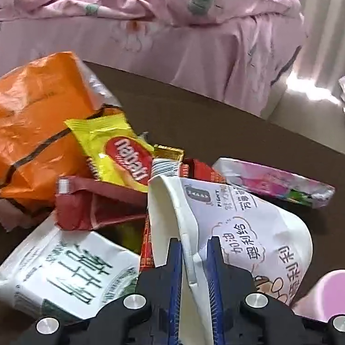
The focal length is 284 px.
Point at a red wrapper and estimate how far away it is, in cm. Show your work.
Pixel: (92, 208)
Edge pixels: (98, 229), (102, 182)
Apparent size = √((102 − 98)² + (229 − 182)²) = 47 px
Real size ≈ 2.8 cm
Distance = focal length × real size ÷ apparent size = 284 × 2.8 ÷ 47 = 16.9 cm
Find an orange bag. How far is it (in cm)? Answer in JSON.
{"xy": [19, 139], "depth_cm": 16.5}
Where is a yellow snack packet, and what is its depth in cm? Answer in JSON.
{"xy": [115, 149], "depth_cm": 20.2}
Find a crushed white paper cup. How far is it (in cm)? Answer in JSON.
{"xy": [238, 236], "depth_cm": 13.2}
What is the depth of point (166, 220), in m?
0.132
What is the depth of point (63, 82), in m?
0.213
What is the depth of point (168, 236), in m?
0.129
